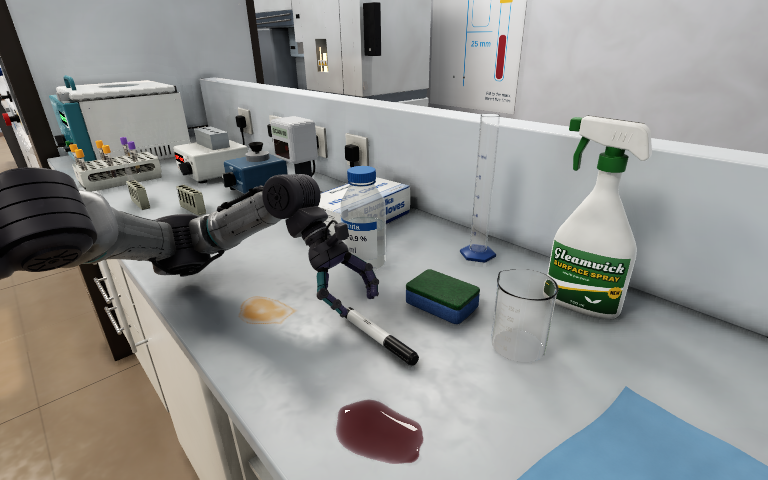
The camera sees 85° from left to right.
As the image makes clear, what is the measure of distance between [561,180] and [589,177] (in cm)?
4.6

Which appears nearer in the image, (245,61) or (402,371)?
(402,371)

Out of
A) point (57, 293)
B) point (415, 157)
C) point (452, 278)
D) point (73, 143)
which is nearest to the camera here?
point (452, 278)

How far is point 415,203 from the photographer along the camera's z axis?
3.223 feet

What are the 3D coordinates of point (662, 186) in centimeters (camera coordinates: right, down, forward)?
(39.1, -7.5, 59.4)

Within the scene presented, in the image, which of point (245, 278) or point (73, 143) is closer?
point (245, 278)

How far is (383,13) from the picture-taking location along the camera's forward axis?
2935mm

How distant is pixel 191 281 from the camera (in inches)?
27.96

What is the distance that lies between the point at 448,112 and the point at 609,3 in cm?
253.6

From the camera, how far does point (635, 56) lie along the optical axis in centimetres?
266.5

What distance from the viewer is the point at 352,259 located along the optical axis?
585 millimetres

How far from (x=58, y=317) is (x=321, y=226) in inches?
89.00

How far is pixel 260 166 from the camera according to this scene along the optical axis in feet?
3.513

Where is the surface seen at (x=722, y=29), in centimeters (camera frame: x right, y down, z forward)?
(185.7, -115.5, 232.5)

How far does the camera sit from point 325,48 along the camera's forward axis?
332.8 cm

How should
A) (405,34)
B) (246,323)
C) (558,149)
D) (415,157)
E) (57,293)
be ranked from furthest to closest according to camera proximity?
(405,34) > (57,293) > (415,157) > (558,149) > (246,323)

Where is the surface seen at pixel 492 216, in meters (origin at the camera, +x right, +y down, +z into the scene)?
(0.212, -0.046, 0.830)

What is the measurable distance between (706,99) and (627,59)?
521 mm

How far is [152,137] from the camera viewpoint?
53.74 inches

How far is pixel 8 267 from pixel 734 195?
81.9cm

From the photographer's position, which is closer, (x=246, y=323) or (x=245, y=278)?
(x=246, y=323)

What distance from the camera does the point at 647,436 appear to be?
0.425 meters

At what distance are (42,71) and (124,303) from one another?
0.807m
